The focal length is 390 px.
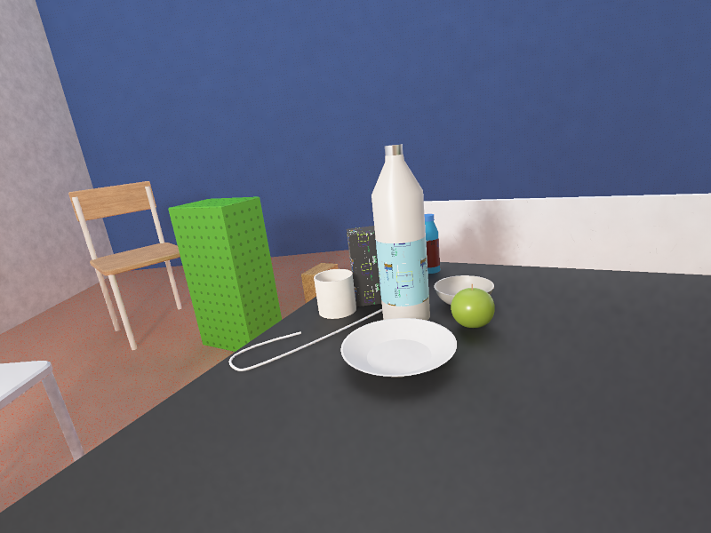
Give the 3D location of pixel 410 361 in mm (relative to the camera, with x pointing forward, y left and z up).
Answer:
(588, -82, -141)

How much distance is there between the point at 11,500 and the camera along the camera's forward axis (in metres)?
1.229

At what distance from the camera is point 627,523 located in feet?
1.069

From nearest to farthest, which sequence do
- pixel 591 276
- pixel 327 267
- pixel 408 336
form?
pixel 408 336, pixel 591 276, pixel 327 267

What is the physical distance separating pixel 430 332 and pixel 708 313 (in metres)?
0.448

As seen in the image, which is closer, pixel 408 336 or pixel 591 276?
pixel 408 336

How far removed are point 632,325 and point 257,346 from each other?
0.616 meters

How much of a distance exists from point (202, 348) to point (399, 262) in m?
1.711

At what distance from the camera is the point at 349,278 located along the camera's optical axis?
763mm

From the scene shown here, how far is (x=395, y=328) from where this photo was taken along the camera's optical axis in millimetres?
670

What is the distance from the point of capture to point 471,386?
0.520 m

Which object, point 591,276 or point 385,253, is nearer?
point 385,253

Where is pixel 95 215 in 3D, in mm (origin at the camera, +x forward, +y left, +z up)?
(2255, 1490, 293)

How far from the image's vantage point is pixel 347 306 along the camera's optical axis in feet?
2.524

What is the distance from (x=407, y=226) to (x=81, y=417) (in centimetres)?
168.4

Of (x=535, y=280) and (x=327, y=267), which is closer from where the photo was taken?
(x=535, y=280)

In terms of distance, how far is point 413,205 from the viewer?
25.27 inches

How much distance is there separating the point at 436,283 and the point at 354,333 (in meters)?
0.229

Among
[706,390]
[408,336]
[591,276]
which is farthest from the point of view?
[591,276]

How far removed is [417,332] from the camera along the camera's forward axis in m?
0.654

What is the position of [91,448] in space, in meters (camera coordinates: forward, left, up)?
(1.420, 0.950, -0.656)

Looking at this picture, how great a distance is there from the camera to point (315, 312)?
808 mm

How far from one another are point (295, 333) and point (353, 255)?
18.8 centimetres
